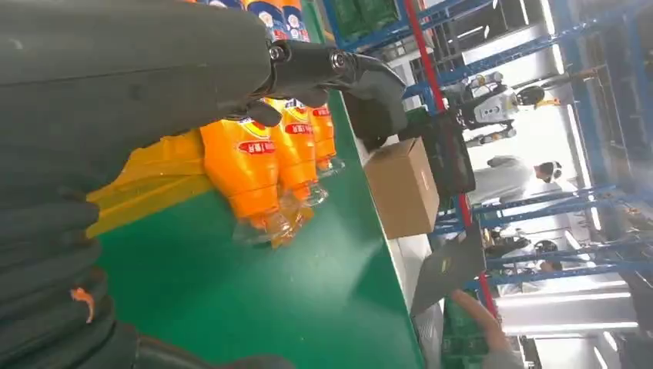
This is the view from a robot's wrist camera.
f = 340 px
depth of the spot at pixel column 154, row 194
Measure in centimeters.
30.7 centimeters
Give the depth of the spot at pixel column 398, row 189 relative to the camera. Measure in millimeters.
854 millimeters
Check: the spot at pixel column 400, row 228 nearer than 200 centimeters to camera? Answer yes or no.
yes
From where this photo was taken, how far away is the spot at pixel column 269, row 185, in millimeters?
360 millimeters
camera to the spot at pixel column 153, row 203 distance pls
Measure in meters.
0.305 meters
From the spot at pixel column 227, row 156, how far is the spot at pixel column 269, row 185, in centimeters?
5.5 centimeters
